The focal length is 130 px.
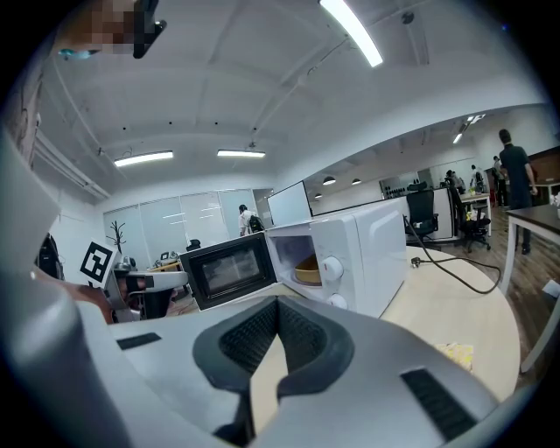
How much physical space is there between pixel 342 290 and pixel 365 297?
1.73 inches

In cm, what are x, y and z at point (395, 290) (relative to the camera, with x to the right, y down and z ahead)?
(29.5, 15.9, 26.0)

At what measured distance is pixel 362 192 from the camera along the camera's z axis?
11.983 feet

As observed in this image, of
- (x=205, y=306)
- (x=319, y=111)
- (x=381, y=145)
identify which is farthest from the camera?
(x=319, y=111)

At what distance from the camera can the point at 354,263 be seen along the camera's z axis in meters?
0.179

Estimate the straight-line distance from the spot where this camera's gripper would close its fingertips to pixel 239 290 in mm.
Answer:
461

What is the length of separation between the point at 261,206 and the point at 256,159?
1636mm

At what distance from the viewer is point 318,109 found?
2.519 metres

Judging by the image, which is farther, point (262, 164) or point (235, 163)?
point (262, 164)

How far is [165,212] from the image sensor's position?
2.689 meters

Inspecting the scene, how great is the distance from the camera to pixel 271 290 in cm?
52.8

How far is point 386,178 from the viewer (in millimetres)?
2963

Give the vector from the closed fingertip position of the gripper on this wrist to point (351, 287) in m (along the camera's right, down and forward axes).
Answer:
(0.118, 0.038, 0.078)

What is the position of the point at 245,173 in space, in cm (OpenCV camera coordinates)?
(-113.1, -178.9, 397.9)

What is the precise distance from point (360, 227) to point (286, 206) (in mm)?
2752

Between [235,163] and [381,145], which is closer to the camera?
[381,145]

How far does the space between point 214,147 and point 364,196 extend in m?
4.612

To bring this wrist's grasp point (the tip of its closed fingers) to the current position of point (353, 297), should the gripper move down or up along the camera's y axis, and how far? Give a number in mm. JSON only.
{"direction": "down", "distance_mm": 58}

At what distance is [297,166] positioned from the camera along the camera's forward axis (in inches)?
146.10

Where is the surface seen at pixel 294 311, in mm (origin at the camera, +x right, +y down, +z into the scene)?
(9, 55, 80)

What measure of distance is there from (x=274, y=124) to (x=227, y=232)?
317.3 centimetres

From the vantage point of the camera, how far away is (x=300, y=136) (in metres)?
3.265

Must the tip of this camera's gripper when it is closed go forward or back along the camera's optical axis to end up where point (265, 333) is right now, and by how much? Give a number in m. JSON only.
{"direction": "back", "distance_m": 0.023}

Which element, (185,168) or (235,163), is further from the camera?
(235,163)

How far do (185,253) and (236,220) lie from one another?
352.1cm

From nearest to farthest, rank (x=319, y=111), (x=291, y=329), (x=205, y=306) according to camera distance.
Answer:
(x=291, y=329) → (x=205, y=306) → (x=319, y=111)

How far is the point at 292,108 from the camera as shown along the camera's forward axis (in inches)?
94.35
